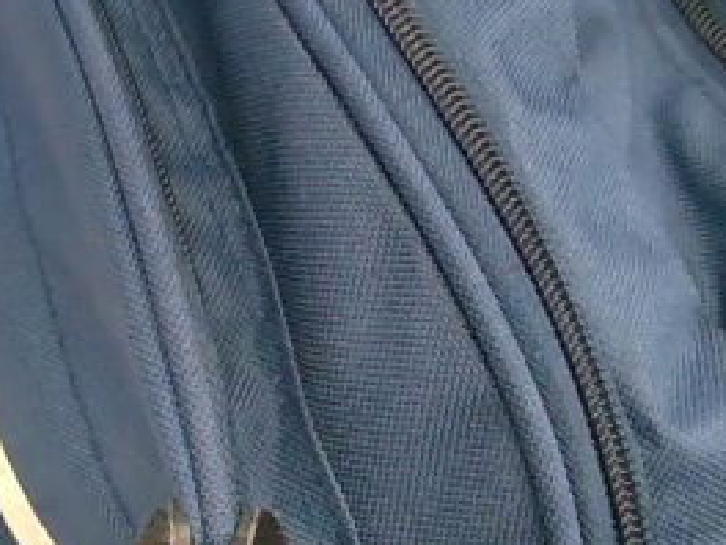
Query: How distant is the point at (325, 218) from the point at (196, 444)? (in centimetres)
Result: 4
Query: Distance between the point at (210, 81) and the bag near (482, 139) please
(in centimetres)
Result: 5
